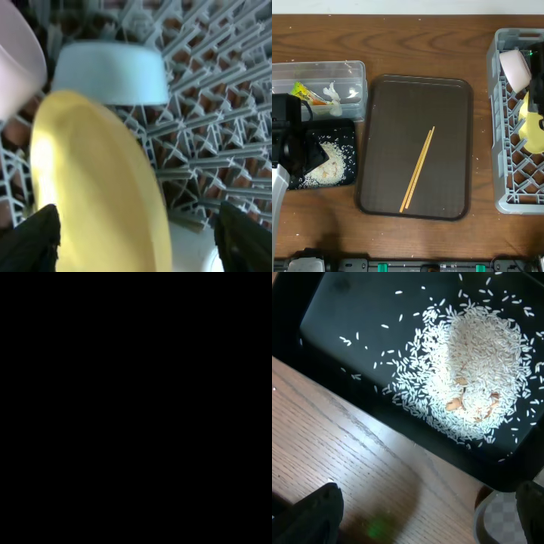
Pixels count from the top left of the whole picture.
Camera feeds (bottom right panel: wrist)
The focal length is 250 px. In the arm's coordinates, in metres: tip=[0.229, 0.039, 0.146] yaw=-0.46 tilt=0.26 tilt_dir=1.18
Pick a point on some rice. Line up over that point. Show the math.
Rice: pixel (474, 371)
Spot straight below the gripper: (429, 412)
Error right in the picture ≈ 0.043 m
Error up in the picture ≈ 0.041 m
Picture right, in the arm's axes = (cos(yaw), sin(yaw)) = (cos(-0.46), sin(-0.46)) = (0.896, -0.444)
Picture up, in the arm's axes = (-sin(yaw), cos(yaw)) = (0.444, 0.896)
Move = error right × picture right + error up × picture up = 0.043 × (0.896, -0.444) + 0.041 × (0.444, 0.896) = (0.057, 0.018) m
New position = tip + move = (0.229, 0.039) + (0.057, 0.018) = (0.286, 0.057) m
Length of the move = √(0.057² + 0.018²) = 0.060 m
Lined up before moving (within 0.02 m)? 0.060 ≥ 0.02, so no
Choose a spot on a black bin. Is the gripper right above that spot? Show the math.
Black bin: pixel (335, 317)
Spot straight below the gripper: (429, 412)
Error right in the picture ≈ -0.090 m
Error up in the picture ≈ 0.091 m
Picture right, in the arm's axes = (cos(yaw), sin(yaw)) = (cos(-0.46), sin(-0.46)) = (0.896, -0.444)
Picture up, in the arm's axes = (-sin(yaw), cos(yaw)) = (0.444, 0.896)
Move = error right × picture right + error up × picture up = -0.090 × (0.896, -0.444) + 0.091 × (0.444, 0.896) = (-0.040, 0.121) m
New position = tip + move = (0.229, 0.039) + (-0.040, 0.121) = (0.189, 0.160) m
Length of the move = √((-0.040)² + 0.121²) = 0.127 m
Lined up (within 0.02 m)? 0.127 ≥ 0.02, so no
